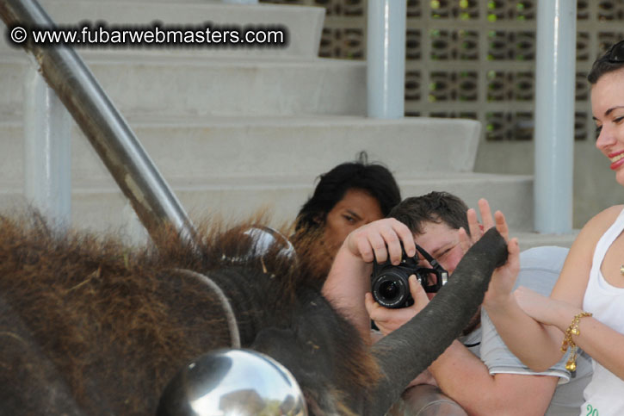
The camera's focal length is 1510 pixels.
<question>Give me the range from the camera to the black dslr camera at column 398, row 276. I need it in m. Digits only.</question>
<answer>2.0</answer>
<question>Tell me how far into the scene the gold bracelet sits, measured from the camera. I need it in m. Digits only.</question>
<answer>2.1</answer>
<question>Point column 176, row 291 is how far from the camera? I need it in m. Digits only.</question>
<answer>1.5</answer>
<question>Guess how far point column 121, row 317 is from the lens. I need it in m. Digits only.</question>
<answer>1.5</answer>
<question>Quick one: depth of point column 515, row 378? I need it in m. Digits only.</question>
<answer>2.3</answer>
